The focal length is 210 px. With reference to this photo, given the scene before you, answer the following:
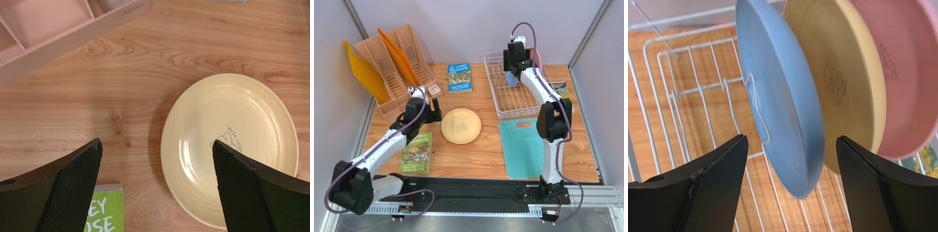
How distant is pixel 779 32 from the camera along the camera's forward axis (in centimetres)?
13.1

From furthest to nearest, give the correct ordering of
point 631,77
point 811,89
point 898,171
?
point 631,77
point 811,89
point 898,171

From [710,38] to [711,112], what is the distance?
115mm

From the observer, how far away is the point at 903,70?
0.189 m

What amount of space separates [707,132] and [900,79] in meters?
0.258

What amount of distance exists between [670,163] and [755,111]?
5.53 inches

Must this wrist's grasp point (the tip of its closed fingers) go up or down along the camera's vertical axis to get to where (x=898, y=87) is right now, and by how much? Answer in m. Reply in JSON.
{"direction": "up", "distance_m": 0.045}

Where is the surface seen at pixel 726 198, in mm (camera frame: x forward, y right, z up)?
(105, -28, -41)

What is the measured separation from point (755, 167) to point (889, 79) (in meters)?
0.213

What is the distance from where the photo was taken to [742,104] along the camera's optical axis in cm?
31.9

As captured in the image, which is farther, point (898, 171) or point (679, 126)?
point (679, 126)

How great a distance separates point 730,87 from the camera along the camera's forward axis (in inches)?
12.61

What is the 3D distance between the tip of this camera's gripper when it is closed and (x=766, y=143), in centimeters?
12.1

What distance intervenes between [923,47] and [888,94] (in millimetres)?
64

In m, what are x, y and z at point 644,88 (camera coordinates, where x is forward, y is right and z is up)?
(0.305, -0.199, 0.039)

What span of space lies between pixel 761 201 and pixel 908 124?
22.2 cm

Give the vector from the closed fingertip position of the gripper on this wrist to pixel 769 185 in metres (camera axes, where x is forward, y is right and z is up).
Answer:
(0.160, -0.026, -0.086)

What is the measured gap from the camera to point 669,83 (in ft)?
1.017

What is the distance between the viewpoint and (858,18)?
14.3 centimetres

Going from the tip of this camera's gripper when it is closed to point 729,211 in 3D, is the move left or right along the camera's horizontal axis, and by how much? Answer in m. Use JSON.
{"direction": "left", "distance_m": 0.033}

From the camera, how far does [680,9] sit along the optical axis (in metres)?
0.292

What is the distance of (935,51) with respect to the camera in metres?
0.150

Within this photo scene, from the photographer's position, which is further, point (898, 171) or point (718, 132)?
point (718, 132)

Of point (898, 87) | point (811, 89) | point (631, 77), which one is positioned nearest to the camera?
point (811, 89)

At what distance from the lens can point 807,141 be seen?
14.0 centimetres

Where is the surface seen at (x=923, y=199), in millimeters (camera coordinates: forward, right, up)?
(48, 34, -20)
